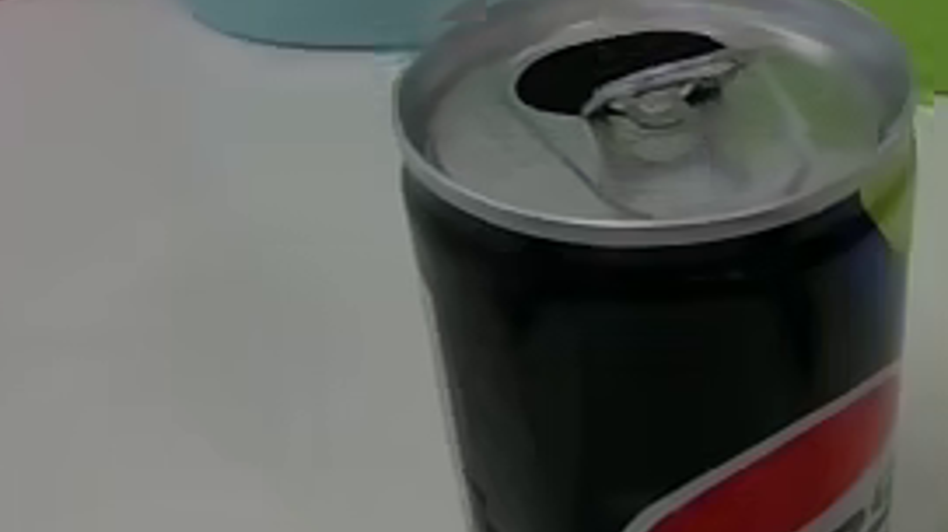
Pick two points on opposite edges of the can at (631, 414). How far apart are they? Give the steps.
Real size ~ 4.7 cm
Edges: (449, 414), (893, 414)
Size in the image = 893 - 449 = 444 px
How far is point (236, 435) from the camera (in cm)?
25.0
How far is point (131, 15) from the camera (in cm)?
39.4
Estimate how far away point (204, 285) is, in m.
0.29
